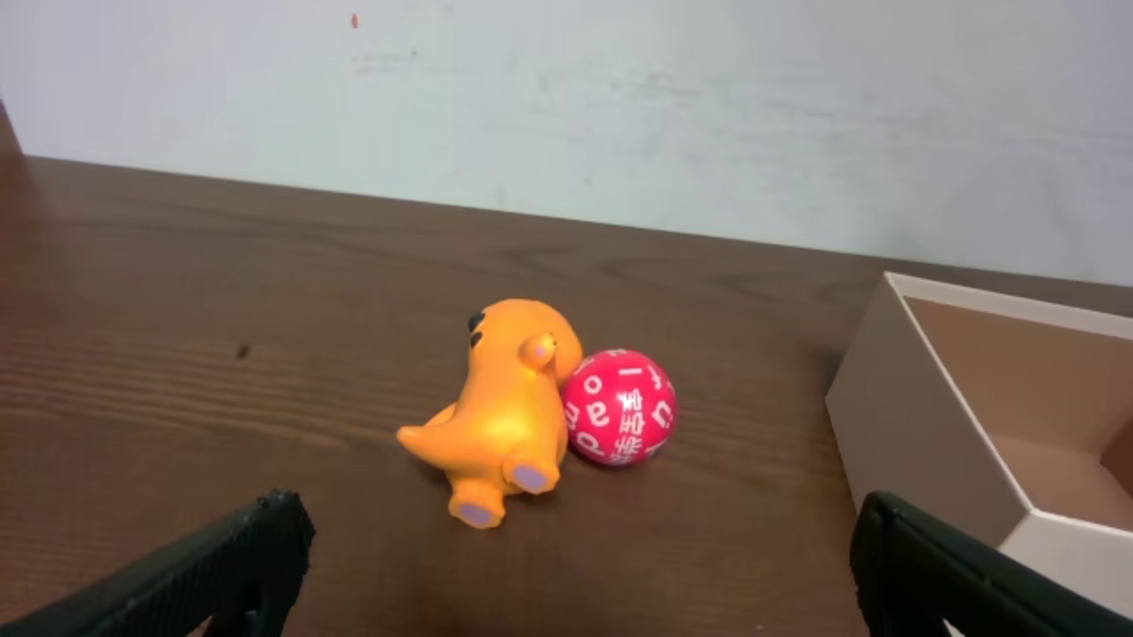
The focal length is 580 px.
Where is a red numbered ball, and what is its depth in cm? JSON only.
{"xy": [620, 397], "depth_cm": 29.1}
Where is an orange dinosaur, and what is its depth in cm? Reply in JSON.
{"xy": [493, 439], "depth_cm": 25.3}
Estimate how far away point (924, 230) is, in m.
0.610
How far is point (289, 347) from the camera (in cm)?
38.1
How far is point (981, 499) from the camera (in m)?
0.218
